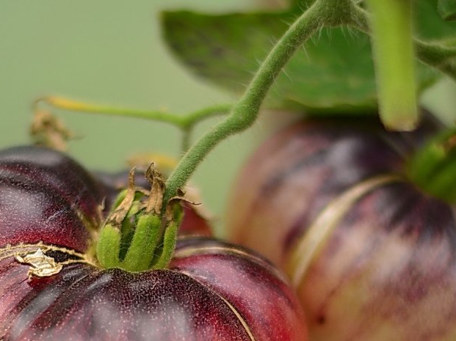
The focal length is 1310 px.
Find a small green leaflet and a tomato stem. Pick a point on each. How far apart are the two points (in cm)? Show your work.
Small green leaflet: at (302, 77), depth ~ 29.9 cm
Tomato stem: at (139, 114), depth ~ 29.2 cm
Difference in the image plane ~ 3.8 cm
Depth difference = 29.9 - 29.2 = 0.7 cm
Distance = sqrt(difference in the image plane**2 + depth difference**2) = sqrt(3.8**2 + 0.7**2) = 3.9 cm
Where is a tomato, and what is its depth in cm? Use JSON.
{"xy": [89, 340], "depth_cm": 22.7}
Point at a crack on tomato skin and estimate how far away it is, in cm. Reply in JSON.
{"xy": [7, 340], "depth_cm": 23.1}
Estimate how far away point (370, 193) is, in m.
0.288
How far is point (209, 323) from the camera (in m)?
0.233
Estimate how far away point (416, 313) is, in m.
0.278
